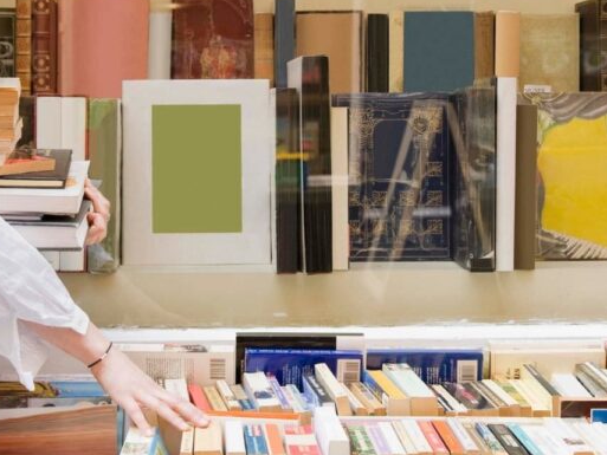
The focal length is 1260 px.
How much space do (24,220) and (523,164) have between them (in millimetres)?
1296

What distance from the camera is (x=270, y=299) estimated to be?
301 centimetres

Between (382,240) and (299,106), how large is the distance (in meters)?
0.38

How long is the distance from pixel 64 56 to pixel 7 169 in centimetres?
75

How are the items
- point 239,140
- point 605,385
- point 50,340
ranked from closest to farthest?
1. point 50,340
2. point 605,385
3. point 239,140

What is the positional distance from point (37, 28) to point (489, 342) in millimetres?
1258

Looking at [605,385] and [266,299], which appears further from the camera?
[266,299]

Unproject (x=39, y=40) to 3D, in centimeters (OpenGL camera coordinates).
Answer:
(-62, 44, -292)

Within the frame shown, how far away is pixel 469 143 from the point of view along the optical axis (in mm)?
2997

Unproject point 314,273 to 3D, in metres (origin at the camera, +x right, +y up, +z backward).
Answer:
(0.03, -0.11, -3.01)

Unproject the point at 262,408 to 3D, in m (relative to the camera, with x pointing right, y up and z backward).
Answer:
(-0.08, -0.33, -2.29)

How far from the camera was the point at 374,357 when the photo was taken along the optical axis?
262 cm

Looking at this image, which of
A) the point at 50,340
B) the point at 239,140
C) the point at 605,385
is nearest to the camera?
the point at 50,340

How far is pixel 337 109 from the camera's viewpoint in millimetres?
2964

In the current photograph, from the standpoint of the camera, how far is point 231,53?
2954mm

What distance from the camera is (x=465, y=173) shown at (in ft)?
9.84

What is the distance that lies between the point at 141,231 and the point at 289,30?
59cm

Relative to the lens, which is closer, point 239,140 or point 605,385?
point 605,385

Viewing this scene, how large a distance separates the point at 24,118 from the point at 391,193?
0.88 m

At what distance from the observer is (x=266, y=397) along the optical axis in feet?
7.77

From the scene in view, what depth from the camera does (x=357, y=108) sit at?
296 cm

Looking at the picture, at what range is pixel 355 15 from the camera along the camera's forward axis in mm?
2955

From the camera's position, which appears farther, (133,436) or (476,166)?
(476,166)
